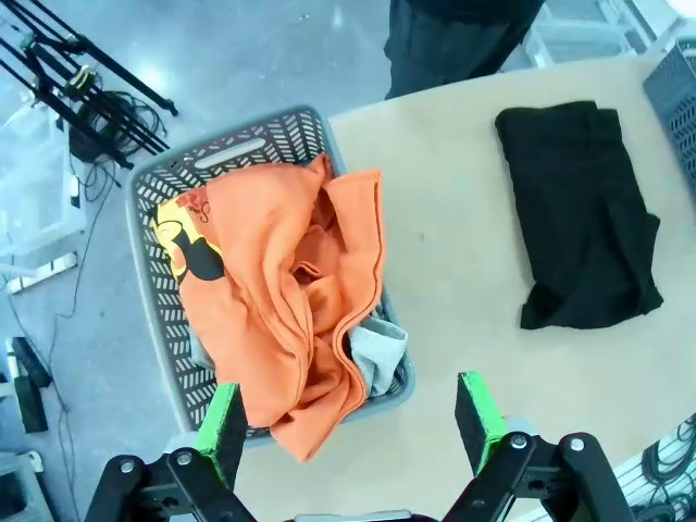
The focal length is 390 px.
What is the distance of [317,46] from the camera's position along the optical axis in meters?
1.49

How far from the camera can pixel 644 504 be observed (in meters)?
0.52

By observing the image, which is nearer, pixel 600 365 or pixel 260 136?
pixel 260 136

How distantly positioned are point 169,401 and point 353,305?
1.31 metres

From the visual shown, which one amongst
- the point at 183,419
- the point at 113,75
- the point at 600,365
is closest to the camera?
the point at 183,419

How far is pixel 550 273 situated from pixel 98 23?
2477mm

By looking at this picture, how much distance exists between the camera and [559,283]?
1.347 feet

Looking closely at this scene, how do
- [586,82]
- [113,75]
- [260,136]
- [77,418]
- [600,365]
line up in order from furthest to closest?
1. [113,75]
2. [77,418]
3. [586,82]
4. [600,365]
5. [260,136]

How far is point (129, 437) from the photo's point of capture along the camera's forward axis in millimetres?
1330

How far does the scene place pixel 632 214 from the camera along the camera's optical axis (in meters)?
0.42

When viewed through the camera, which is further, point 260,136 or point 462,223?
point 462,223

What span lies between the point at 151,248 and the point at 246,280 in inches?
5.01

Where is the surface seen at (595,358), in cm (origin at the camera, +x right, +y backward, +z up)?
(32.8, -43.7, -12.7)

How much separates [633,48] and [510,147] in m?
1.73

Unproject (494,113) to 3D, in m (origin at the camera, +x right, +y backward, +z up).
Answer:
(0.200, -0.485, 0.203)

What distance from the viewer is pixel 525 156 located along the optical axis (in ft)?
1.45

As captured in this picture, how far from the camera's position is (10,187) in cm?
140.7

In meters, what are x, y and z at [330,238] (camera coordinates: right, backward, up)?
(-0.018, -0.405, 0.024)

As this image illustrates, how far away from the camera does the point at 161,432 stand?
1.33m

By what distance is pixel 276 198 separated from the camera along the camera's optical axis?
1.178 ft

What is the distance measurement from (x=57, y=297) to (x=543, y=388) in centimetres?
184.3

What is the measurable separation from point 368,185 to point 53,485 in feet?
6.99

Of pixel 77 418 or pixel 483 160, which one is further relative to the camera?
pixel 77 418
